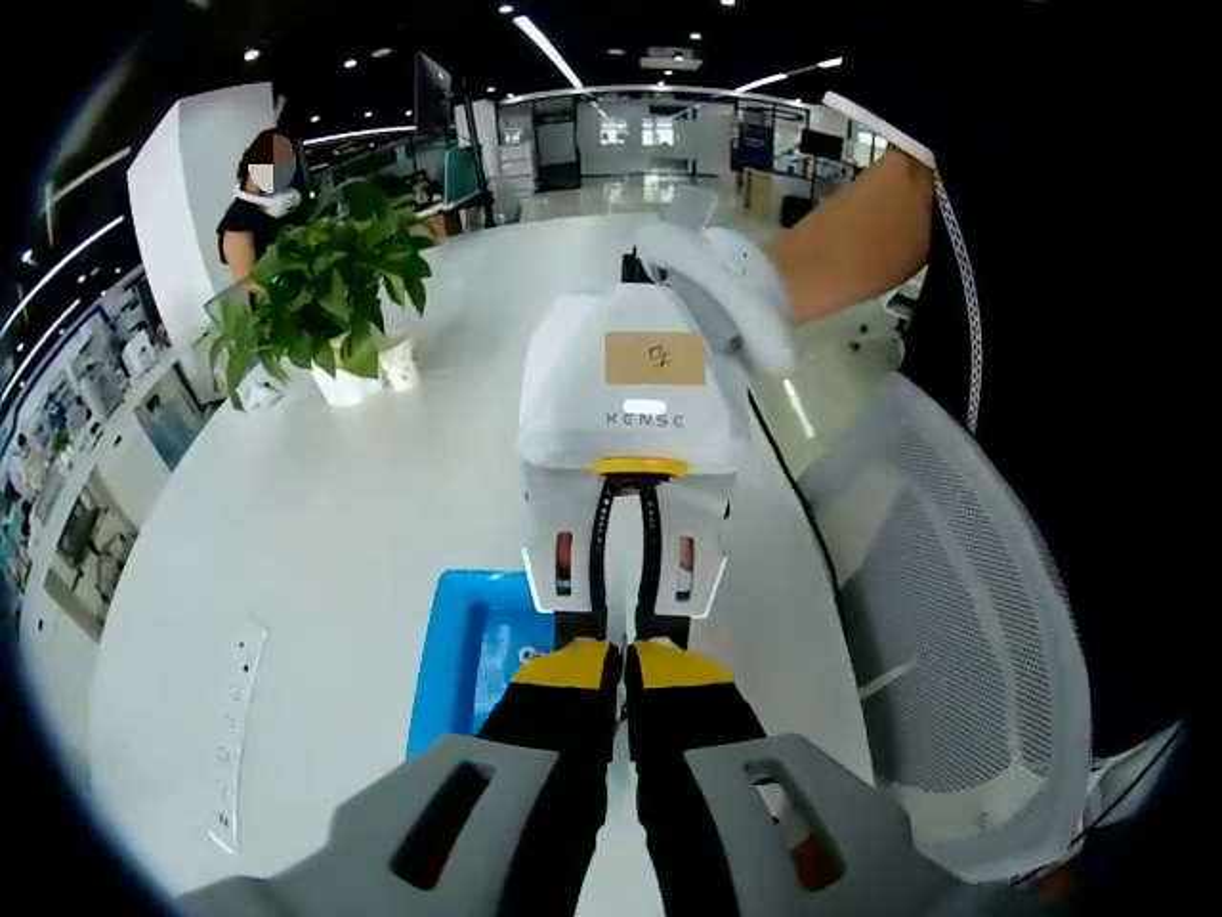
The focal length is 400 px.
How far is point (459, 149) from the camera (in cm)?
114.4
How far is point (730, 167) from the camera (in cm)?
451.4
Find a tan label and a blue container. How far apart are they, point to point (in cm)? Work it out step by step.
Tan label: at (638, 358), depth ≈ 10.1 cm
Blue container: at (485, 625), depth ≈ 30.6 cm
Gap across the image ≈ 20.1 cm
Depth gap = 30.6 - 10.1 = 20.5 cm
Straight-line distance = √(gap across the image² + depth gap²) = √(20.1² + 20.5²) = 28.7 cm
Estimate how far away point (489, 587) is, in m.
0.296
